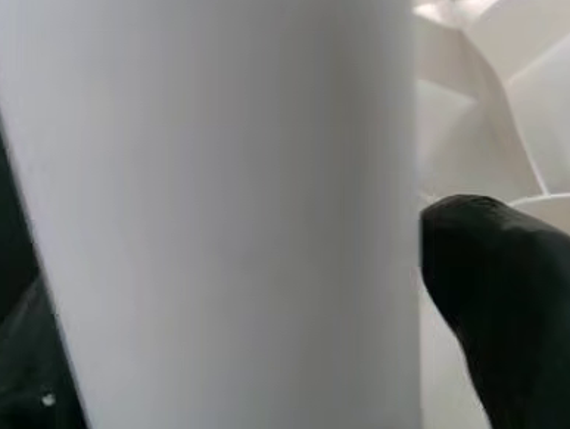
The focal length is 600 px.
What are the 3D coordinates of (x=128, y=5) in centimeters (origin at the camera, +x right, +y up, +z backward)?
(-1.4, 1.9, -5.1)

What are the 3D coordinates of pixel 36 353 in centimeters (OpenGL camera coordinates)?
(-2.6, -1.4, -6.0)

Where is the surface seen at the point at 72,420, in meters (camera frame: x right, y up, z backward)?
(-0.021, -0.020, -0.058)

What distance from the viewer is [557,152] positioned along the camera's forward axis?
24.4cm

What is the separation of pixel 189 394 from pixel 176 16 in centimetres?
3.5

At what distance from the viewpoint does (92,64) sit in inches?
2.13

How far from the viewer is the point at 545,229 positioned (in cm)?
7.8

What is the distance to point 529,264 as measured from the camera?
0.074 m

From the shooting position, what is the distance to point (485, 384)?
0.077 m

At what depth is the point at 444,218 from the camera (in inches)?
3.46

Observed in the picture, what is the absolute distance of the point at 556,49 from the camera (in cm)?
30.5

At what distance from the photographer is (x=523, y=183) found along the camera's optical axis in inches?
9.30

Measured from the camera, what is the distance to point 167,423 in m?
0.058
